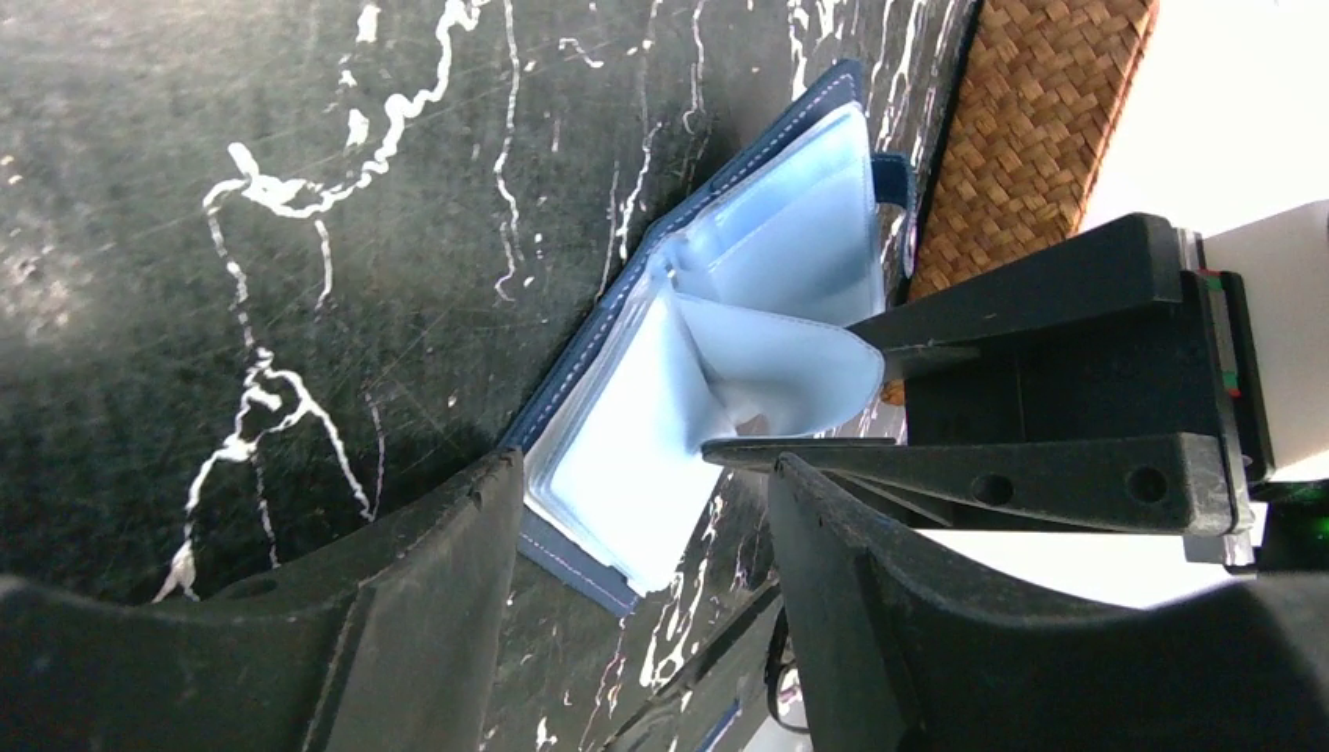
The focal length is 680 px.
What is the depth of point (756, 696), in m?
0.451
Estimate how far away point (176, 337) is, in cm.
8.9
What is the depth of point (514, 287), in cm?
13.9
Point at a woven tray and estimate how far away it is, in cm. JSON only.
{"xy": [1058, 47], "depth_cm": 34.9}
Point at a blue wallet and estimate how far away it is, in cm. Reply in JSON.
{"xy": [712, 353], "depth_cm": 19.4}
